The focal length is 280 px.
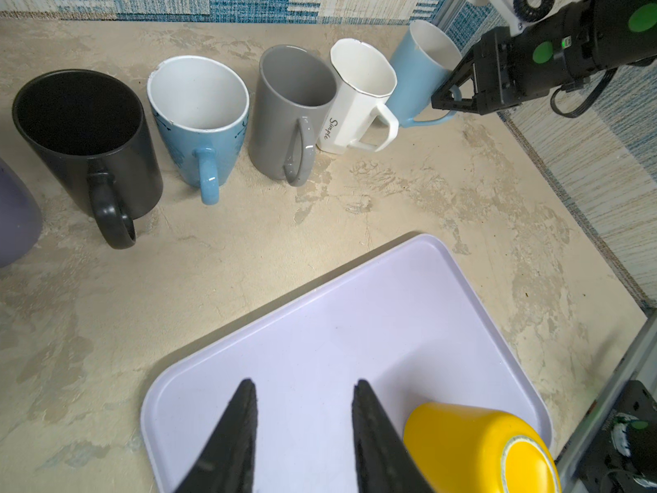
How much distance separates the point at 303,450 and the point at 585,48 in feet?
1.304

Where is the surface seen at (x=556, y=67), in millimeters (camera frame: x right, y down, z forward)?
(198, -146, 247)

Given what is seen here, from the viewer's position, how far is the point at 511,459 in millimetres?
214

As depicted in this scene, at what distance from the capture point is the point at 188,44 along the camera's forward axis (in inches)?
14.84

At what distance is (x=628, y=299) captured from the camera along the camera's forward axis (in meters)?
0.521

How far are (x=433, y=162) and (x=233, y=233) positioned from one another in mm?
351

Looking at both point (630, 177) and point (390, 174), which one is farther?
point (630, 177)

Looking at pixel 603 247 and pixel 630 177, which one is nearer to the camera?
pixel 630 177

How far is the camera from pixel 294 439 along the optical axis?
0.829 ft

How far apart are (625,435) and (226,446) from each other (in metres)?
0.525

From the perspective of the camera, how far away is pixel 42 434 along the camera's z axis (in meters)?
0.196

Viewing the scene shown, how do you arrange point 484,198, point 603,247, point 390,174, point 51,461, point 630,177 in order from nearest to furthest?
point 51,461 → point 390,174 → point 484,198 → point 630,177 → point 603,247

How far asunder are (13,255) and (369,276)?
0.337 m

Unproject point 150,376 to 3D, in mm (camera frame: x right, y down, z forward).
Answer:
(-153, 103, 232)

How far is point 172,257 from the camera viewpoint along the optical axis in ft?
0.888

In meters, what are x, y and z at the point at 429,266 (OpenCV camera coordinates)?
(0.135, 0.024, 0.382)

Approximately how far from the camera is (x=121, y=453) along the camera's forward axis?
20.9cm

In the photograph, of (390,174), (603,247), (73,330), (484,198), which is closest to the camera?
(73,330)

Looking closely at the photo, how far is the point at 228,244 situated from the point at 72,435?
0.185 meters

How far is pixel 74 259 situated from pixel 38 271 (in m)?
0.026

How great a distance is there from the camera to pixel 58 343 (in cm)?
21.6

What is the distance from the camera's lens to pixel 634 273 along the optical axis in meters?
0.569

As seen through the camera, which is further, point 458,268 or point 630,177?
point 630,177
